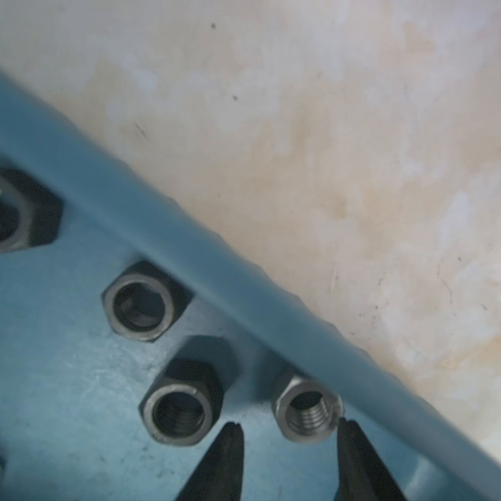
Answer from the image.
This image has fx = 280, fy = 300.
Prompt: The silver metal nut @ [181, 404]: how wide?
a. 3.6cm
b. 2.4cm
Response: b.

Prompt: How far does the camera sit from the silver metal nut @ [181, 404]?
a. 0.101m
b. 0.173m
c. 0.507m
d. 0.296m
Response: a.

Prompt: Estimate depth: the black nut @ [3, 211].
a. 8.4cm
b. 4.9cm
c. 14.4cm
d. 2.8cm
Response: a.

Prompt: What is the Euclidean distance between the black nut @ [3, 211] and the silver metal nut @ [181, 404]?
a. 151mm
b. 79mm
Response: b.

